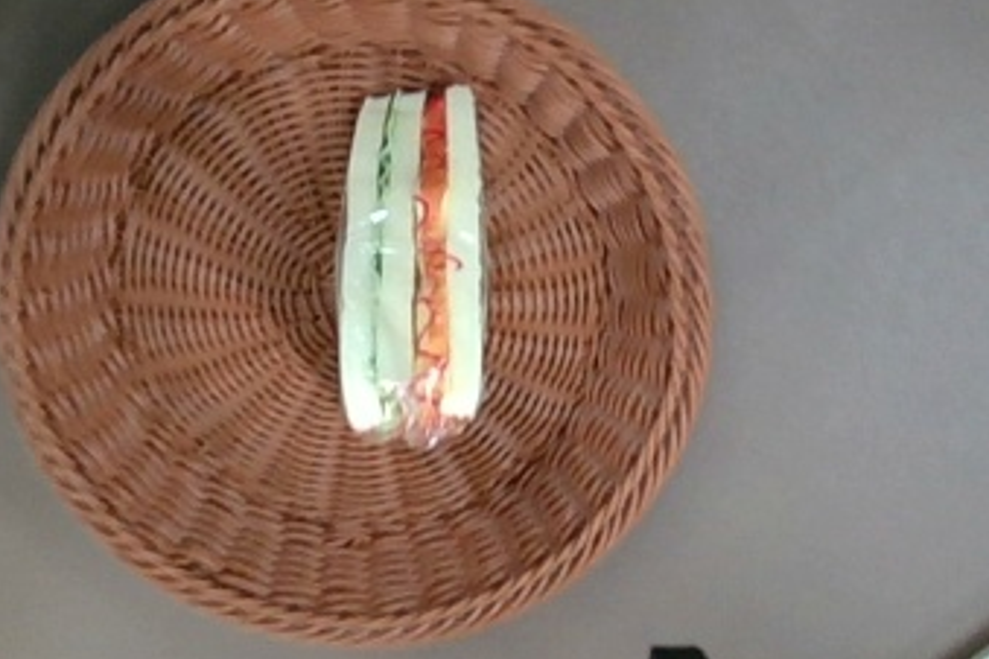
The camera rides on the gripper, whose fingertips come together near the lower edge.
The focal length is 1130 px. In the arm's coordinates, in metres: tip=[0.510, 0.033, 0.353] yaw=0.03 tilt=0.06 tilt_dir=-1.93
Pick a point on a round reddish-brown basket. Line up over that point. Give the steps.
Round reddish-brown basket: at (167, 231)
Where the gripper would land: (441, 281)
Error right in the image ≈ -0.122 m
Error up in the image ≈ 0.005 m
Image right, in the arm's axes = (cos(yaw), sin(yaw)) = (cos(0.03), sin(0.03)) = (1.000, 0.030)
Image up, in the arm's axes = (-sin(yaw), cos(yaw)) = (-0.030, 1.000)
Move = error right * image right + error up * image up = -0.122 * (1.000, 0.030) + 0.005 * (-0.030, 1.000) = (-0.122, 0.001) m
New position = tip + move = (0.510, 0.033) + (-0.122, 0.001) = (0.388, 0.034) m
Distance to move = sqrt((-0.122)^2 + 0.001^2) = 0.122 m
Already lined up (within 0.02 m)? 0.122 >= 0.02, so no
